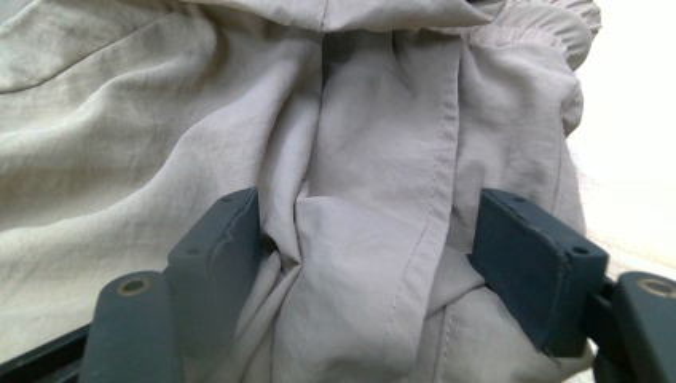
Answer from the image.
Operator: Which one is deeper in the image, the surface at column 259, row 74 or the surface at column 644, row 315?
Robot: The surface at column 259, row 74.
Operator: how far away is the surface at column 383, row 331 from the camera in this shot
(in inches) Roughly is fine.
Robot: 3 inches.
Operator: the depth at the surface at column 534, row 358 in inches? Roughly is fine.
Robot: 3 inches.
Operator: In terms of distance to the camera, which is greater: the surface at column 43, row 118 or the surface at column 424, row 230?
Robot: The surface at column 43, row 118.
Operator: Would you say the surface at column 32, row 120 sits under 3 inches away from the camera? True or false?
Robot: False.
